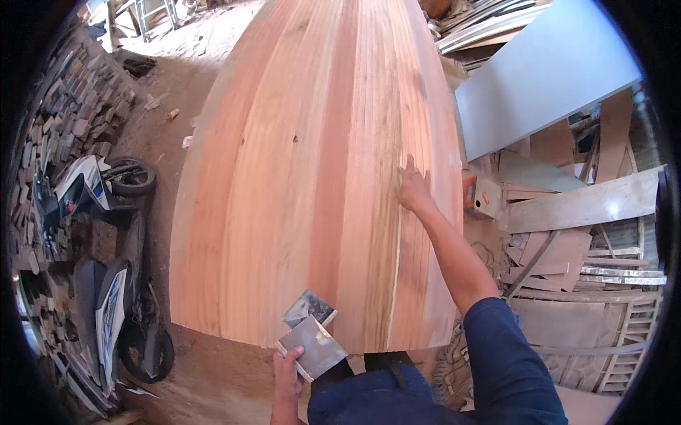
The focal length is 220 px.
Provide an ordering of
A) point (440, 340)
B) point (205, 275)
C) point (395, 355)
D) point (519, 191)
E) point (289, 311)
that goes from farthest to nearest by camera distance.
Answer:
point (519, 191) > point (395, 355) > point (440, 340) > point (205, 275) > point (289, 311)

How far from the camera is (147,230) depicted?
0.97m

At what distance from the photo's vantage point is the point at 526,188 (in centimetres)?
122.1

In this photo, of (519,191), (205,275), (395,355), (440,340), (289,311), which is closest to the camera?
(289,311)

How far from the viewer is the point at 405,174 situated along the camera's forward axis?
0.49 m

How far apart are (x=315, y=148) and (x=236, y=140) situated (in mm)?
228

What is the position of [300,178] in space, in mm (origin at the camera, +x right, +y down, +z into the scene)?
(-98, -103, 546)

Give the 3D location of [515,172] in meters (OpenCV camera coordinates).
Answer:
(1.408, -0.377, 1.287)

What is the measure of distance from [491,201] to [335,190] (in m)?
1.09

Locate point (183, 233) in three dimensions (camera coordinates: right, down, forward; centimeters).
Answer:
(-42.7, 3.9, 48.9)

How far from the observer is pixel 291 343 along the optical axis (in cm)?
37.4

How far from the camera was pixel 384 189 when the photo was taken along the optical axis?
570 millimetres

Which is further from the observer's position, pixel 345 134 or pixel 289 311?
pixel 345 134

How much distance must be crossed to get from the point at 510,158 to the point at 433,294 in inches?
59.56

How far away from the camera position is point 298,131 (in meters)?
0.56

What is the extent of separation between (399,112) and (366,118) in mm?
118

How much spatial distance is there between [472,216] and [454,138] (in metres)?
0.80

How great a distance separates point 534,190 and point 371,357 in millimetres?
1662

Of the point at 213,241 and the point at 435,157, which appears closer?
the point at 213,241

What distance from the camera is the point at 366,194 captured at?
1.844ft

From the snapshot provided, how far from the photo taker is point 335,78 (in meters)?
0.59

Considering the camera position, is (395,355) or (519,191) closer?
(395,355)

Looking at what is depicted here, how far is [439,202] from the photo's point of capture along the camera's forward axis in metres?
0.57
